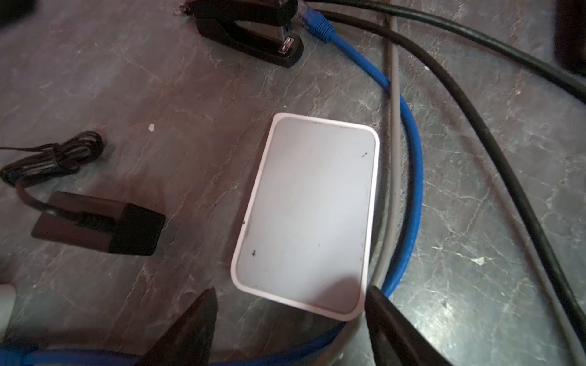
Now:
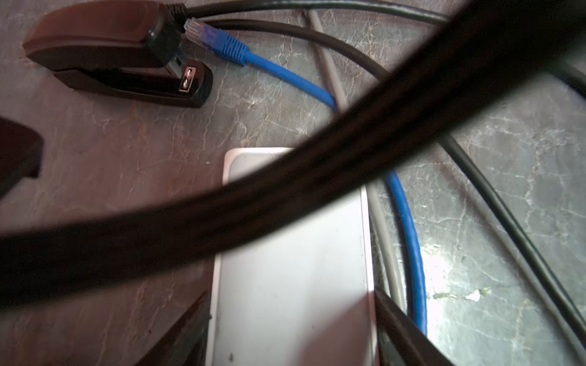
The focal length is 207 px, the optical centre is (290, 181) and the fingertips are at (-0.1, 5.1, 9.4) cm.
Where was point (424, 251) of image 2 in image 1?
[442, 215]
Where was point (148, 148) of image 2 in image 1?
[243, 86]
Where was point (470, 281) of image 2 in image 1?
[478, 249]
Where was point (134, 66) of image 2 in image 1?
[260, 23]
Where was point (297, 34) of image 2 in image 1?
[377, 32]
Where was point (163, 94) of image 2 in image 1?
[266, 50]
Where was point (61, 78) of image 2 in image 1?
[199, 24]
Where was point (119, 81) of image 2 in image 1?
[238, 35]
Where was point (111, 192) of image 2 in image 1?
[211, 107]
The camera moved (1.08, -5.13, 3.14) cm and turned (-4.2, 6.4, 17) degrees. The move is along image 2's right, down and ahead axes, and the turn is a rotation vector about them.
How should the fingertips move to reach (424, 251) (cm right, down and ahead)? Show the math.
Match in image 1: (442, 215)
Lens distortion: small
Corrected for the turn = (442, 215) rotated by (4.2, -6.4, -17) degrees = (410, 159)
Shift in y = 159 - 251 = -92 px
Pixels from centre = 159 - 181 = -22 px
Depth = (focal length × move down - pixels from centre × move ahead) / shift = (207 × (-5.13) - (-22) × 3.14) / (-92) = (-1061.91 - (-69.08)) / (-92) = -992.83 / (-92) = 10.8 cm
Right of the camera ≈ 7.0 cm
Down from the camera ≈ 3.4 cm
Offset = (right, down, depth) - fingertips = (7.0, 3.4, 10.8) - (-0.1, 5.1, 9.4) = (7.1, -1.7, 1.4) cm
Between the fingers? no
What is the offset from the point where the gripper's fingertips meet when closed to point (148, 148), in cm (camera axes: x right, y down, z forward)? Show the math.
Match in image 1: (243, 86)
Lens distortion: small, but non-square pixels can throw off triangulation
Depth ≈ 13.4 cm
Right of the camera ≈ -9.3 cm
Down from the camera ≈ -2.0 cm
Offset = (right, down, depth) - fingertips = (-9.3, -2.0, 13.4) - (-0.1, 5.1, 9.4) = (-9.2, -7.1, 4.0) cm
Between the fingers? no
